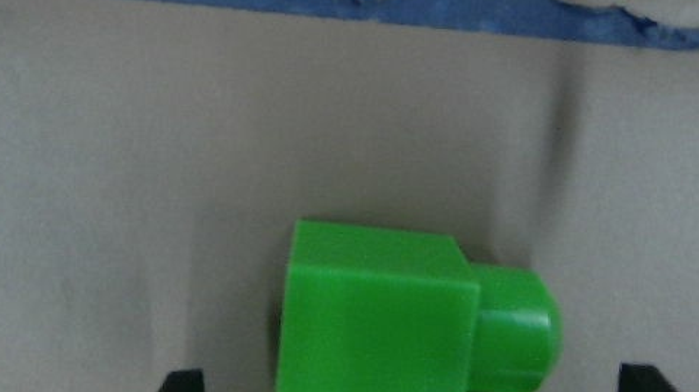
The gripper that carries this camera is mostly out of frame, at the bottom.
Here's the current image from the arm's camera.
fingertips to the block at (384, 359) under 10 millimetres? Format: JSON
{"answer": false}
